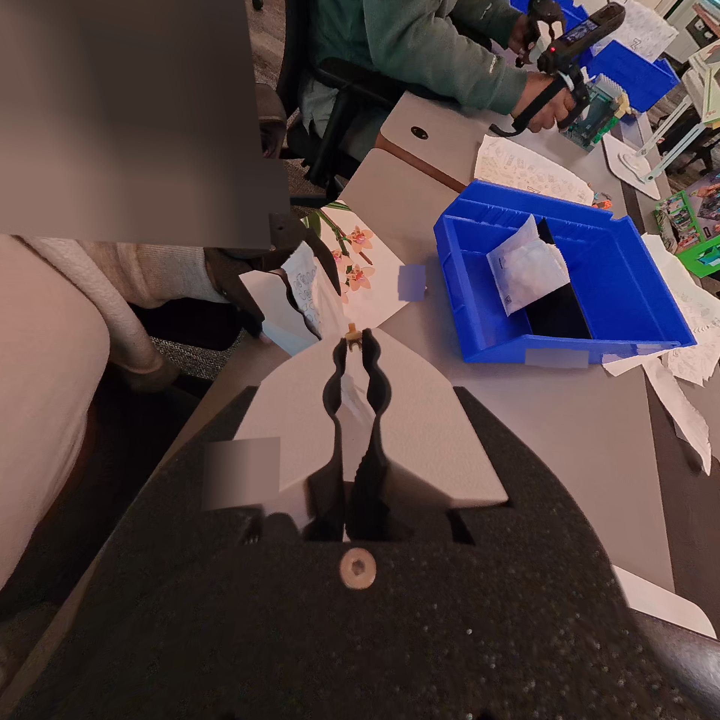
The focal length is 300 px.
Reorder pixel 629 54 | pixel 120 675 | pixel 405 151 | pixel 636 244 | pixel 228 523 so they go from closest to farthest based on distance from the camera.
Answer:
pixel 120 675
pixel 228 523
pixel 636 244
pixel 405 151
pixel 629 54

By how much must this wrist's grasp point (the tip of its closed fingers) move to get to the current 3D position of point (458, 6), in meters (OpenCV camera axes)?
(0.250, -0.883, 0.621)

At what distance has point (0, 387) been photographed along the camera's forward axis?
16.1 centimetres

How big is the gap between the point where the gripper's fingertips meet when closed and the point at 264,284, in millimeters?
107

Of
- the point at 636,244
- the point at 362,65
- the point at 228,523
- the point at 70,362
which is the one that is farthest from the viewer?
the point at 362,65

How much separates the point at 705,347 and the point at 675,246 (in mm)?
254

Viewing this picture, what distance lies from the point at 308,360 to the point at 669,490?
1.831ft

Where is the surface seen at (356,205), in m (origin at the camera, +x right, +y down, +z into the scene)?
(-0.005, -0.226, 0.442)

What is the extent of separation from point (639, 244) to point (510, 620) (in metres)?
0.583

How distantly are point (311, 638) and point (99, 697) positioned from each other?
0.026 meters

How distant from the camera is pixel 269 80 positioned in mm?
1674

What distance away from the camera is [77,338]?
209 millimetres

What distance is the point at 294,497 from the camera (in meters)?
0.065

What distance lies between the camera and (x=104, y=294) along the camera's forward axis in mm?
234

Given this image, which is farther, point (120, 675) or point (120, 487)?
point (120, 487)

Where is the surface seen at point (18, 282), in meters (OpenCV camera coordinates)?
(-0.203, -0.046, 0.179)

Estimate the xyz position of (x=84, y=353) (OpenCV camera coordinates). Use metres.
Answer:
(-0.194, -0.004, 0.213)

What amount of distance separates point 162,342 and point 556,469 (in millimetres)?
1044

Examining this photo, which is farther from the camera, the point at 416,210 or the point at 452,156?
the point at 452,156

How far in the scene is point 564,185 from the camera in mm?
602

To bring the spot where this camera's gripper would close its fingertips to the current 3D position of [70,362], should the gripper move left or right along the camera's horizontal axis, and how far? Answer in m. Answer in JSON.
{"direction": "left", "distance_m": 0.191}

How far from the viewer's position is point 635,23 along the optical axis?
1.000 meters

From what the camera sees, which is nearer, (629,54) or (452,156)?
(452,156)

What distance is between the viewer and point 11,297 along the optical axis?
0.174 metres

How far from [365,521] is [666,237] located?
0.905m

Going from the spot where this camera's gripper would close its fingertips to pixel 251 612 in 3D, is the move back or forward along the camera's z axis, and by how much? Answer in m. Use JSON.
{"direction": "back", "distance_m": 0.099}

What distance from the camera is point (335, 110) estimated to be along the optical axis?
68.7 centimetres
